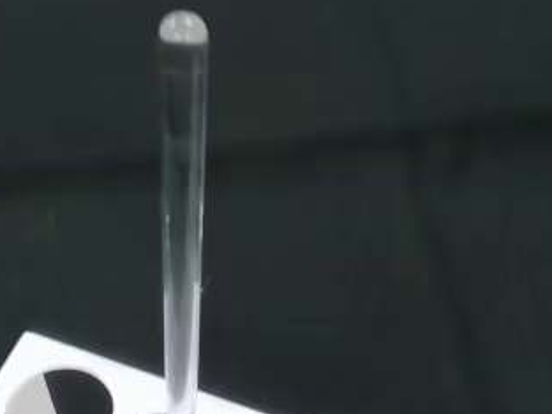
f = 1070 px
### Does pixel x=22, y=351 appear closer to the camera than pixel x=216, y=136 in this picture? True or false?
True.

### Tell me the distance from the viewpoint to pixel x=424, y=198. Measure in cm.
46.7

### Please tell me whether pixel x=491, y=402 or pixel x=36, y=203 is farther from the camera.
pixel x=36, y=203

